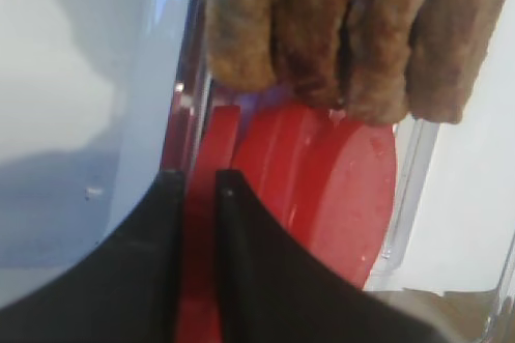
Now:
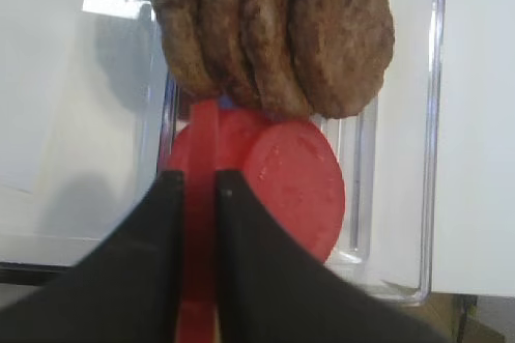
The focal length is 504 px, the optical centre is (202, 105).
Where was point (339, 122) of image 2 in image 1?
hidden
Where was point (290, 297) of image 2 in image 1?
on the gripper
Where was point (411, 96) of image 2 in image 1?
[494, 65]
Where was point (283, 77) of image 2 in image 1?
[399, 81]
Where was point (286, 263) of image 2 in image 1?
on the gripper
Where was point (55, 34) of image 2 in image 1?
out of view
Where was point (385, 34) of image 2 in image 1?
out of view
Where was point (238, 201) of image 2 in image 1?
on the gripper
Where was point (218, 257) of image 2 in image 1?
on the gripper
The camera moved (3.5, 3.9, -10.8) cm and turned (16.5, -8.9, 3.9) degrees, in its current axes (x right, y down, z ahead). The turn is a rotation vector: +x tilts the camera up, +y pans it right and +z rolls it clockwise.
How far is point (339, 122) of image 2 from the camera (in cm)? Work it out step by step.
Match in image 1: hidden, so can't triangulate
Depth ≈ 29.8 cm
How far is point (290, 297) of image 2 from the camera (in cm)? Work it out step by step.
Match in image 1: it moves with the camera, so can't triangulate
Depth ≈ 6.5 cm
